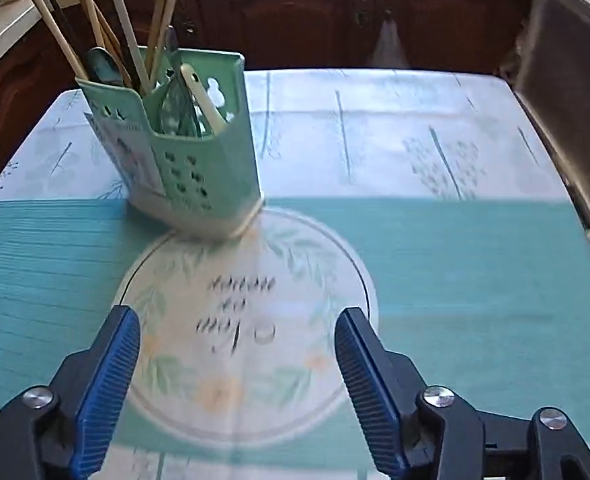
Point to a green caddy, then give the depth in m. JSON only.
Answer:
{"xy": [181, 165], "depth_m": 0.270}

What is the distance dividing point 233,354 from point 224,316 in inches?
1.17

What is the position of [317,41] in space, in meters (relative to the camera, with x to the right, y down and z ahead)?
(0.057, -0.411, 0.790)

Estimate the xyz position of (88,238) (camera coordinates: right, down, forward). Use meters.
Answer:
(-0.177, 0.000, 0.323)

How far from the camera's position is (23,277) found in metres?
0.30

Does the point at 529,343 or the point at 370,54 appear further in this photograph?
the point at 370,54

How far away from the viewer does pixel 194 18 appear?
73.3cm

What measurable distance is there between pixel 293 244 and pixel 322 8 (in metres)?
0.63

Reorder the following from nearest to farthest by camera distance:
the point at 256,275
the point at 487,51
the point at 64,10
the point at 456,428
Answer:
1. the point at 456,428
2. the point at 256,275
3. the point at 64,10
4. the point at 487,51

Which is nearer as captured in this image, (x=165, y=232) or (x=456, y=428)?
(x=456, y=428)

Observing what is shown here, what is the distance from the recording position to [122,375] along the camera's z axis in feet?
0.31

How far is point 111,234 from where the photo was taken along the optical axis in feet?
1.06

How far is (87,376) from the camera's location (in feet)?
0.25

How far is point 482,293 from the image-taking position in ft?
0.90

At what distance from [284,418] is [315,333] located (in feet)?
0.20

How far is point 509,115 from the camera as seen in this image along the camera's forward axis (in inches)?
15.90

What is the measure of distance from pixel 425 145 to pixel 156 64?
0.25 meters

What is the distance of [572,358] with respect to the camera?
0.23 meters
